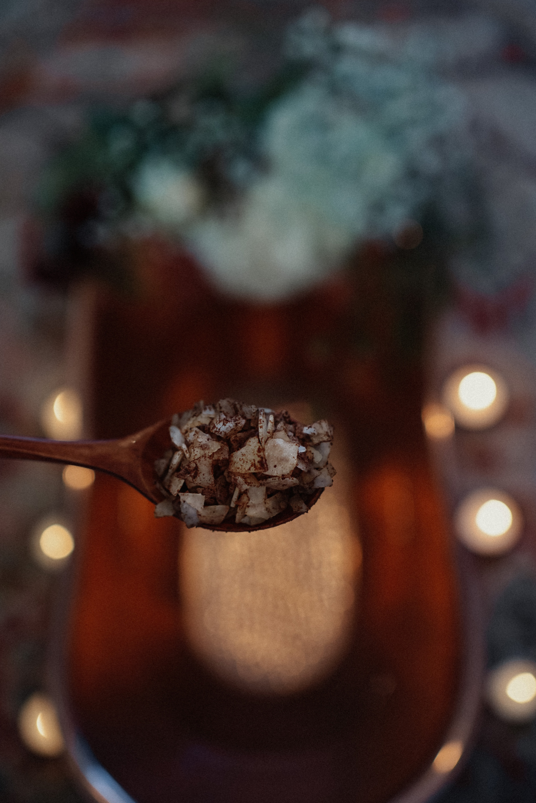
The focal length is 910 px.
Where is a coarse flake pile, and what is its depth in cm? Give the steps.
Pixel: (241, 465)
Edge pixels: (157, 474), (328, 453)
Size in pixels = sqrt((328 - 157)^2 + (474 - 453)^2) = 172 px
Actual size: about 5.0 cm
Depth = focal length * actual size / size in pixels = 910 * 5.0 / 172 = 26.5 cm
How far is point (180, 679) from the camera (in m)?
0.39
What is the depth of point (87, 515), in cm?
37.3
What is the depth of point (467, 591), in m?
0.35
